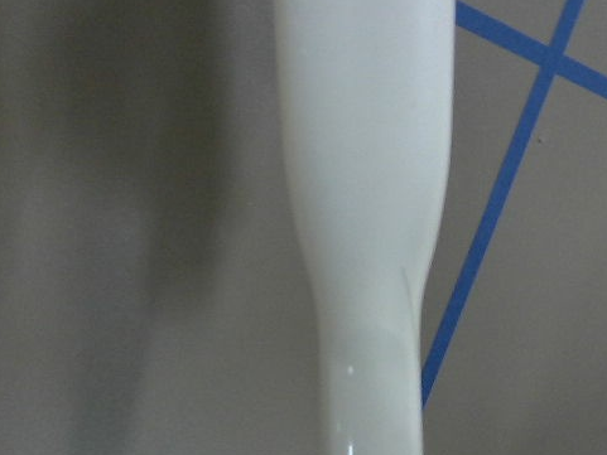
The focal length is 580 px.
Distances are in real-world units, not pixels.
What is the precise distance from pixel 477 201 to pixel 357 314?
0.187 m

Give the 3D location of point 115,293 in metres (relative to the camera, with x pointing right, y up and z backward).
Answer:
(-0.079, -0.028, -0.249)

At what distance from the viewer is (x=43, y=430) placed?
254 millimetres

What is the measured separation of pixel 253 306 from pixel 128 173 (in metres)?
0.082

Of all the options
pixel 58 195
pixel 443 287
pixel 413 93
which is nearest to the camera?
pixel 413 93

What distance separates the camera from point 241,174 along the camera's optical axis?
0.830 ft

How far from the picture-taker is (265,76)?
24.6cm

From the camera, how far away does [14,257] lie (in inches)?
9.17

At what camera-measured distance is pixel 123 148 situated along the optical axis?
0.235 metres

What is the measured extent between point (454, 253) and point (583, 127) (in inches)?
3.79

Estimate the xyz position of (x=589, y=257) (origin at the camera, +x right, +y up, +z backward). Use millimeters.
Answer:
(163, -17, -327)

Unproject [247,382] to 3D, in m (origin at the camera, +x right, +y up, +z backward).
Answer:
(-0.026, -0.074, -0.279)

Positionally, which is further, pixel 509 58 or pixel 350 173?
pixel 509 58

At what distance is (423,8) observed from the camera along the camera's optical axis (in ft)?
0.414

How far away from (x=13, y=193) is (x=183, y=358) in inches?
3.94

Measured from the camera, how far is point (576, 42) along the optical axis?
28.9 cm

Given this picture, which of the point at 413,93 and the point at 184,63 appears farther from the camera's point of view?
the point at 184,63

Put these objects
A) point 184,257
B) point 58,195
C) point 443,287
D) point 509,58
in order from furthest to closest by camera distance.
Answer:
point 443,287, point 509,58, point 184,257, point 58,195

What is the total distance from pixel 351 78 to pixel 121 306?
168 millimetres

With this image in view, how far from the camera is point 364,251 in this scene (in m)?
0.126

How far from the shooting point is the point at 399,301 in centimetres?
12.8

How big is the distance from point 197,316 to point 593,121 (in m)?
0.226
